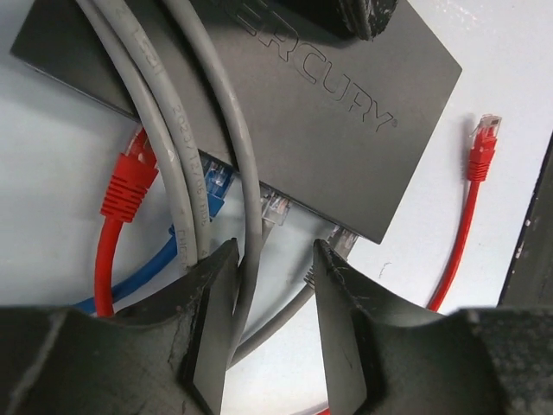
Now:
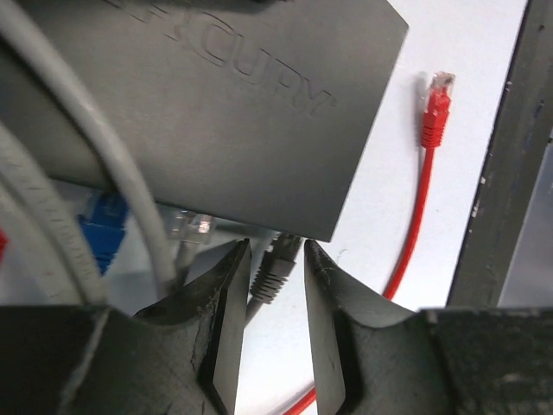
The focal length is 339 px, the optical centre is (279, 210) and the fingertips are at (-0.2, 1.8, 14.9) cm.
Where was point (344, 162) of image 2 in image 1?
[398, 175]
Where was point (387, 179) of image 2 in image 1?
[433, 204]
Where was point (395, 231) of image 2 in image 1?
[437, 255]
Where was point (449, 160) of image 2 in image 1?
[494, 197]
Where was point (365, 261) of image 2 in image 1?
[407, 279]
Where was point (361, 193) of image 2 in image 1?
[409, 212]
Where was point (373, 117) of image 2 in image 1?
[427, 140]
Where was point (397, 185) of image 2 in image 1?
[442, 211]
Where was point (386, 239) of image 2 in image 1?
[429, 261]
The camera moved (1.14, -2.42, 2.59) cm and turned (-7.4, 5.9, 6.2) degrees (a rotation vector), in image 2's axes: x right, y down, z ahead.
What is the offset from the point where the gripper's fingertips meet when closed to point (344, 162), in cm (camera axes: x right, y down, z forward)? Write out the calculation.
In image 1: (398, 175)
Lens distortion: small
Corrected for the turn = (398, 175) rotated by (7.4, -5.9, -6.2) degrees = (356, 121)
Parallax in y = 121 - 162 = -41 px
Pixels from centre = 121 - 210 = -89 px
Depth = (focal length * move down - pixels from centre * move ahead) / parallax = (339 * (-2.42) - (-89) * 2.59) / (-41) = (-820.38 - (-230.51)) / (-41) = -589.87 / (-41) = 14.4 cm
Right of the camera = (x - centre x) * depth / focal length = (344 - 279) * 14.4 / 339 = 2.8 cm
Down from the camera = (y - centre y) * depth / focal length = (162 - 210) * 14.4 / 339 = -2.0 cm
Offset = (right, down, depth) - fingertips = (2.8, -2.0, 14.4) - (-0.2, 1.8, 14.9) = (3.0, -3.8, -0.5) cm
Between the fingers? no
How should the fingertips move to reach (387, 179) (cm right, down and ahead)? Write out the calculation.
In image 1: (433, 204)
Lens distortion: small
Corrected for the turn = (433, 204) rotated by (7.4, -5.9, -6.2) degrees = (391, 147)
Parallax in y = 147 - 179 = -32 px
Pixels from centre = 147 - 210 = -63 px
Depth = (focal length * move down - pixels from centre * move ahead) / parallax = (339 * (-2.42) - (-63) * 2.59) / (-32) = (-820.38 - (-163.17)) / (-32) = -657.21 / (-32) = 20.5 cm
Right of the camera = (x - centre x) * depth / focal length = (387 - 279) * 20.5 / 339 = 6.5 cm
Down from the camera = (y - centre y) * depth / focal length = (179 - 210) * 20.5 / 339 = -1.9 cm
Offset = (right, down, depth) - fingertips = (6.5, -1.9, 20.5) - (-0.2, 1.8, 14.9) = (6.7, -3.7, 5.6) cm
Between the fingers? no
